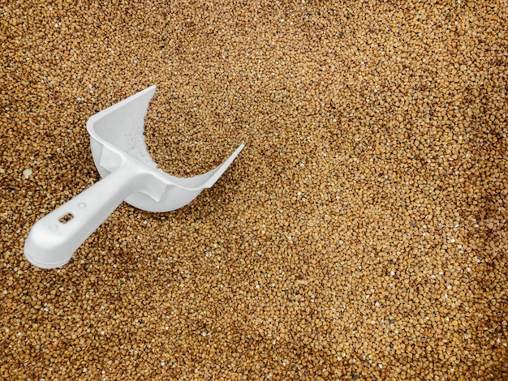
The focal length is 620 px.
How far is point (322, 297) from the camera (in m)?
0.627
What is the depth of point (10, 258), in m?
0.590
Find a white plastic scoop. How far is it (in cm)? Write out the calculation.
Location: (115, 183)
Edge pixels: (29, 261), (243, 144)
Apparent size = √((243 − 29)² + (261 − 144)²) = 244 px
Real size ≈ 21.5 cm
Distance from the camera = focal length × real size / apparent size = 620 × 21.5 / 244 = 54.6 cm
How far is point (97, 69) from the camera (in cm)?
66.3
